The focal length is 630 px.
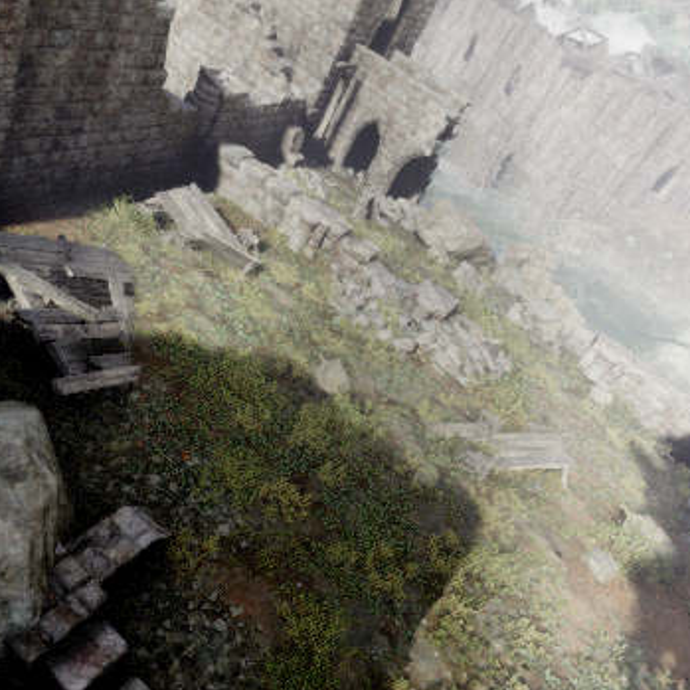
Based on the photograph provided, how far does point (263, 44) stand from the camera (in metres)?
24.4

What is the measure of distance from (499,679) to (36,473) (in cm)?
818

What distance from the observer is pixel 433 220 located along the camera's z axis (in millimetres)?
25483

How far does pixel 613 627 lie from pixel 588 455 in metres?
5.53

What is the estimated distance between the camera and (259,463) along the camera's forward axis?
1243 cm

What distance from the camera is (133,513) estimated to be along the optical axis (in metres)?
9.71

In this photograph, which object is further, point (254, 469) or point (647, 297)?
point (647, 297)

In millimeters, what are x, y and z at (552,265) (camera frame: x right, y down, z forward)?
(12148, -4871, 38457)

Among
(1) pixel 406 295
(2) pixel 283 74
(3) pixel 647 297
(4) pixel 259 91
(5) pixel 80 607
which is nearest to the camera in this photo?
(5) pixel 80 607

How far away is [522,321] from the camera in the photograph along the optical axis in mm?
23517

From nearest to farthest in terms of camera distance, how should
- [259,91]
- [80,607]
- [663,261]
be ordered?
[80,607] → [259,91] → [663,261]

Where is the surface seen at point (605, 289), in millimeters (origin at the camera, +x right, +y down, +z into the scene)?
(15731, -3577, 39937)

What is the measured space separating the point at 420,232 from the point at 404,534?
1519 cm

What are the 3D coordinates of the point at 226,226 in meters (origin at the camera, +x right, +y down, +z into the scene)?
(-3.71, -3.72, 19.08)

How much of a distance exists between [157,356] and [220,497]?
3.87 metres

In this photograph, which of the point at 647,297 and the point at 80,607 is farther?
the point at 647,297

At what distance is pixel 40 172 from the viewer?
16.1 m

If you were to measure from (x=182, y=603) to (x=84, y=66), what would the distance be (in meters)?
12.8

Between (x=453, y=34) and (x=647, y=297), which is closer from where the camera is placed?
(x=647, y=297)

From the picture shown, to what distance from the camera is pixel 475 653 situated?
37.4 feet

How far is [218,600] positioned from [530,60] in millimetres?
57076

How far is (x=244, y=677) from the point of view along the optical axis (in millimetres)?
9360

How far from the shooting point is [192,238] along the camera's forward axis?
1814cm
